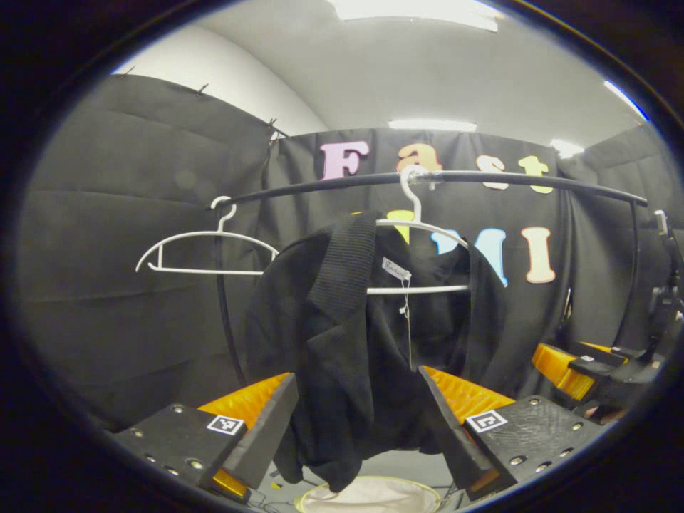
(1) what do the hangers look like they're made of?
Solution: They look like white plastic.
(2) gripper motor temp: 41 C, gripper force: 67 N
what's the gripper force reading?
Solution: Gripper force is 67 N.
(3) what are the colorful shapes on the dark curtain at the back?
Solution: They're large decorative letters.
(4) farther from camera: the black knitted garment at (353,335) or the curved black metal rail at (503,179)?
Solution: the curved black metal rail
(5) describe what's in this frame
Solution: A fisheye view of two gripper jaws in front of a black garment on a white hanger on a dark rail, with colorful letters on black curtains behind.
